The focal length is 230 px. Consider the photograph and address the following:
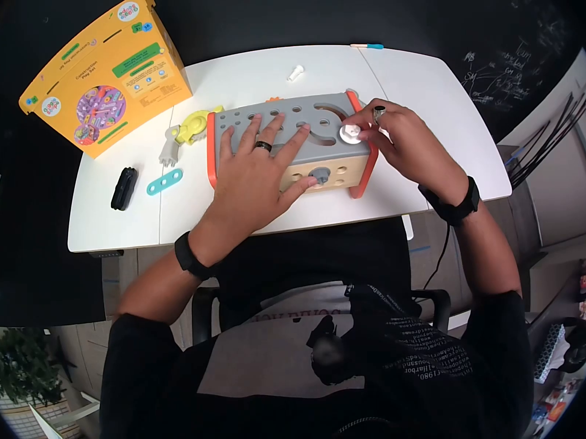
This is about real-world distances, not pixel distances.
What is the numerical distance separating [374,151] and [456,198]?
139mm

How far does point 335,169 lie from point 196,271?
246 mm

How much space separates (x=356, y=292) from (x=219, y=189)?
0.26m

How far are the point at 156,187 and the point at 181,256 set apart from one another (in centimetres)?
30.1

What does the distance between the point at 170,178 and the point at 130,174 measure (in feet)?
0.44

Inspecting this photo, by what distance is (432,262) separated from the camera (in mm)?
1073

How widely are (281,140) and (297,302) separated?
243mm

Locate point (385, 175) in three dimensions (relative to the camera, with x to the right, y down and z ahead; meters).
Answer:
(0.198, -0.092, 0.444)

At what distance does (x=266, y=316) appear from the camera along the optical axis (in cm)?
31.8

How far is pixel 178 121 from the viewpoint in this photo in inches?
20.44

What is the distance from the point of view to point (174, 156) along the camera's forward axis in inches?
18.48

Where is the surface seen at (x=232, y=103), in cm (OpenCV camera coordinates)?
(-15.6, -30.5, 52.3)

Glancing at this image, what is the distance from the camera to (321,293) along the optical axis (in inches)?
13.49

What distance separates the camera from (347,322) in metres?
0.26

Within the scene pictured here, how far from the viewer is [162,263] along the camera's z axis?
10.28 inches

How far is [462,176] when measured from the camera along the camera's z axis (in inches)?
8.54

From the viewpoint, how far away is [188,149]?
488 millimetres

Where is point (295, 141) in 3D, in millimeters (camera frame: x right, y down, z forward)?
(3, -104, 291)
